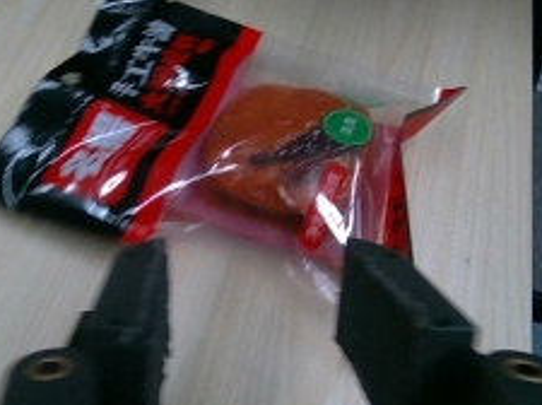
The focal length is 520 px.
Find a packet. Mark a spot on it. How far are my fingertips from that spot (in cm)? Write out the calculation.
Where the fingertips would meet: pixel (257, 278), depth ≈ 11.2 cm
Packet: pixel (196, 124), depth ≈ 19.0 cm
Forward = object depth − fingertip depth = 19.0 − 11.2 = 7.8 cm
Right of the fingertips ≈ -1.5 cm
Down from the fingertips ≈ -5.1 cm
Straight-line distance = √(forward² + right² + down²) = √(7.8² + (-1.5)² + (-5.1)²) = 9.4 cm
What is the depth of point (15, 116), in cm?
20.5
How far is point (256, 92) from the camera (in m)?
0.19
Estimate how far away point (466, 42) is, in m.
0.25
